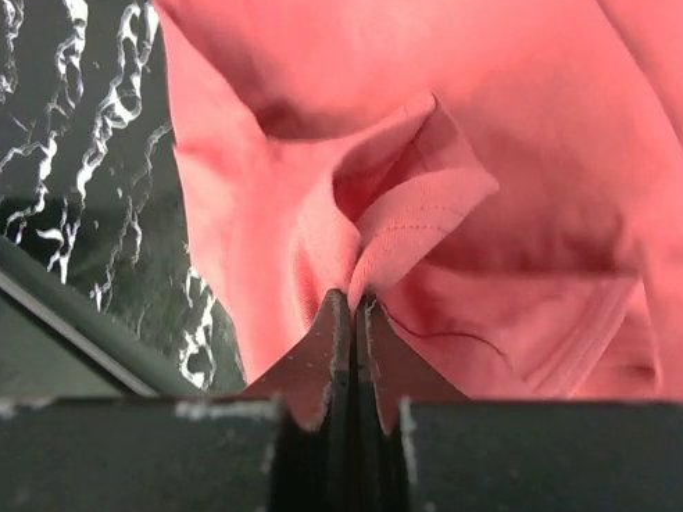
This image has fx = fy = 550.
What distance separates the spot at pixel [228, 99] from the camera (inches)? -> About 11.1 inches.
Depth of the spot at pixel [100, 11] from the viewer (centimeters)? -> Depth: 35.1 centimeters.
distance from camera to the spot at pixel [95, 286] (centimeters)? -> I'd estimate 38.3 centimeters.
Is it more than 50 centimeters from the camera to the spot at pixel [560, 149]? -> No
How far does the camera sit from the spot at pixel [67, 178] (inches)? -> Approximately 14.9 inches.
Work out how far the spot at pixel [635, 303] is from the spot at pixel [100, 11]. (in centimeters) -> Straight line: 36.2 centimeters.
